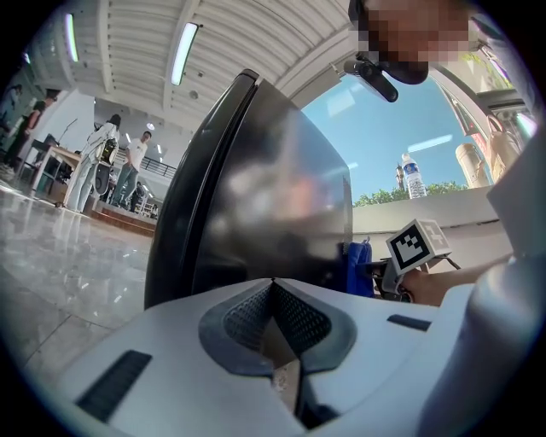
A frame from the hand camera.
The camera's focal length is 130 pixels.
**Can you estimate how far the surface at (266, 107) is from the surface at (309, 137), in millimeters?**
105 millimeters

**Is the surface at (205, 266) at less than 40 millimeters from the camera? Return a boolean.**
false

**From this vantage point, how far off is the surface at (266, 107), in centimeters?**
16.5 centimeters

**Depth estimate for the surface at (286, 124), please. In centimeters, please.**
18.9 centimeters

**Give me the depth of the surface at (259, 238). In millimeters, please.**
135 millimeters

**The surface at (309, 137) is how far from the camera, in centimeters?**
22.9 centimeters

